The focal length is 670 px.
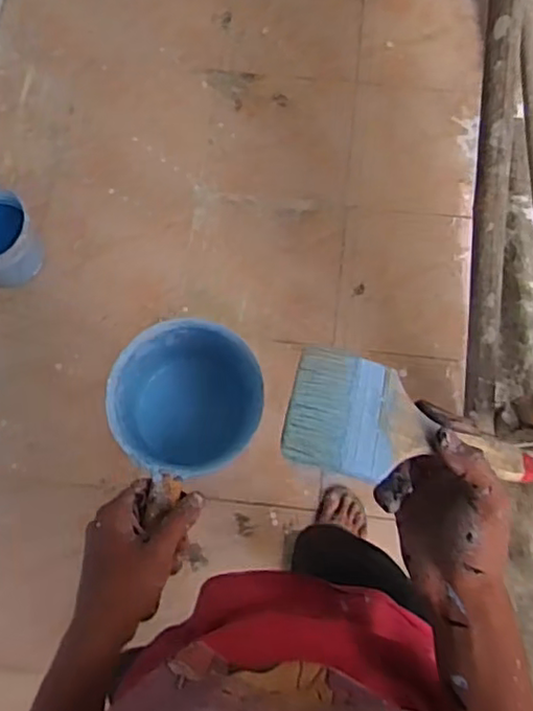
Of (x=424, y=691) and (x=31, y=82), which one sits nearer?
(x=424, y=691)

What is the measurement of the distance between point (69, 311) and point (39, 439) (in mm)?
324

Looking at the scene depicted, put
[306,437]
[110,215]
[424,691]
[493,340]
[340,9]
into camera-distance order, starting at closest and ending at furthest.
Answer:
[306,437] → [424,691] → [493,340] → [110,215] → [340,9]

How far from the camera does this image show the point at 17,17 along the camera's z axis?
76.03 inches

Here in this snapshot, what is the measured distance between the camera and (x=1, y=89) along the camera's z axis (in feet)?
6.081

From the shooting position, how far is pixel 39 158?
70.69 inches

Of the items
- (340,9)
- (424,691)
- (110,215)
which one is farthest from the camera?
(340,9)

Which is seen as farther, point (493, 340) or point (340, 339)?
point (340, 339)

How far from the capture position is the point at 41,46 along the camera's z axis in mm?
1903

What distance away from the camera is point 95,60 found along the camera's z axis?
1.897 meters

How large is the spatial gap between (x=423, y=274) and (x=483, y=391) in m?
0.454

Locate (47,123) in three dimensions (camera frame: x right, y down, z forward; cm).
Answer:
(-60.2, -63.7, 183.3)

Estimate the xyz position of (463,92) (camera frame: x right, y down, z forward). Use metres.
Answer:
(0.532, -0.709, 1.765)

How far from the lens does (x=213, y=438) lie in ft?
2.246

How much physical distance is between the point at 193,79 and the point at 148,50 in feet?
0.586

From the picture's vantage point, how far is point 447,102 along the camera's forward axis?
179.1 centimetres

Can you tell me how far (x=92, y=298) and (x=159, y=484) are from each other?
120.3 cm

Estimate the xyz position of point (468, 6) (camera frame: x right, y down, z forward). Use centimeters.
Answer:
(57.9, -99.8, 186.3)

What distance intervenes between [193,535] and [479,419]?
68.8 centimetres

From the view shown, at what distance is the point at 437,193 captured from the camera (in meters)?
1.722

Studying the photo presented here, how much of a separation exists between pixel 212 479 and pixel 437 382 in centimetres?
57.9

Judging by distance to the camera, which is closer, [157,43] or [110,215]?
[110,215]

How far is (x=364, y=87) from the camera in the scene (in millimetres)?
1861
